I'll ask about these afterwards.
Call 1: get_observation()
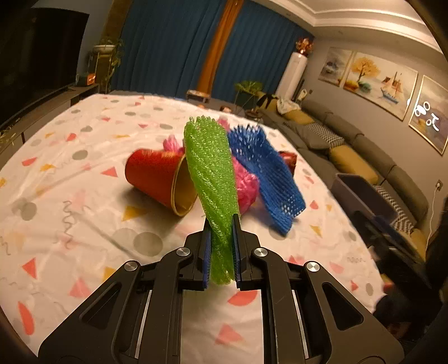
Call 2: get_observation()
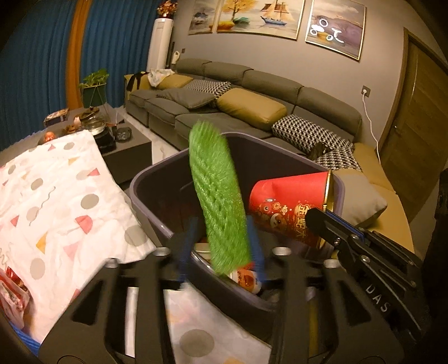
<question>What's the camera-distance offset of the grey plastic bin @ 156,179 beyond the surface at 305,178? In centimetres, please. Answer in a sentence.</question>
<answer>Relative to the surface at 305,178, the grey plastic bin @ 156,179 is further back by 7 cm.</answer>
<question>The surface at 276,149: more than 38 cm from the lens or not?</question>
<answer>No</answer>
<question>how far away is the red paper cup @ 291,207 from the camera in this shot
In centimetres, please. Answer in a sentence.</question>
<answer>The red paper cup @ 291,207 is at a depth of 15 cm.</answer>
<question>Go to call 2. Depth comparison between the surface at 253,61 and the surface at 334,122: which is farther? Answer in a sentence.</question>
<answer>As for the surface at 253,61 and the surface at 334,122, the farther away is the surface at 253,61.</answer>
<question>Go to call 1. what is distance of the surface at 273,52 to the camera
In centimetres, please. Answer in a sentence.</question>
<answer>The z-distance from the camera to the surface at 273,52 is 255 cm.</answer>
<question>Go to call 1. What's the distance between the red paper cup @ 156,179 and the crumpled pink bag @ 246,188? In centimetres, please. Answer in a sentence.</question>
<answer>The straight-line distance between the red paper cup @ 156,179 and the crumpled pink bag @ 246,188 is 11 cm.</answer>
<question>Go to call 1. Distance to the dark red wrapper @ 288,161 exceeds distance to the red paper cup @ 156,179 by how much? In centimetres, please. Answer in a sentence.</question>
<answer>From the viewpoint, the dark red wrapper @ 288,161 is farther than the red paper cup @ 156,179 by approximately 10 cm.</answer>
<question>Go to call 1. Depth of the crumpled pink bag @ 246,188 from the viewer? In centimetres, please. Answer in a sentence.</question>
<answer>The estimated depth of the crumpled pink bag @ 246,188 from the camera is 21 cm.</answer>
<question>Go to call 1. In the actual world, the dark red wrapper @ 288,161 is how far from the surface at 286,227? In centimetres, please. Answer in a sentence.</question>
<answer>The dark red wrapper @ 288,161 and the surface at 286,227 sit about 11 cm from each other.</answer>
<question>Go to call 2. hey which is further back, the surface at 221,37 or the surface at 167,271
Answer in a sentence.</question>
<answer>Checking the surface at 221,37 against the surface at 167,271, the farther from the camera turns out to be the surface at 221,37.</answer>
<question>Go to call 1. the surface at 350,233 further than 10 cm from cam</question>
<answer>Yes</answer>
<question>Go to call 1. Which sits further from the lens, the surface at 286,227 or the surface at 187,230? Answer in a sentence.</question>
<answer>For the surface at 187,230 versus the surface at 286,227, the deeper object is the surface at 286,227.</answer>
